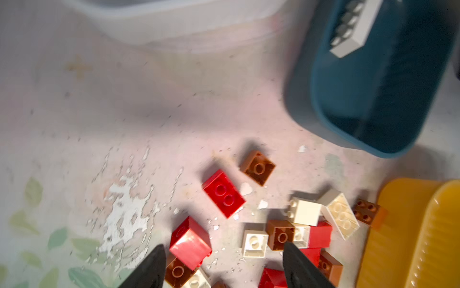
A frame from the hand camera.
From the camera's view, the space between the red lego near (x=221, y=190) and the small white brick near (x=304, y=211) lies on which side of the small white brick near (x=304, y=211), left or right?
left
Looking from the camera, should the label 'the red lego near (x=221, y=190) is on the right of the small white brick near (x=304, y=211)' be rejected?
yes
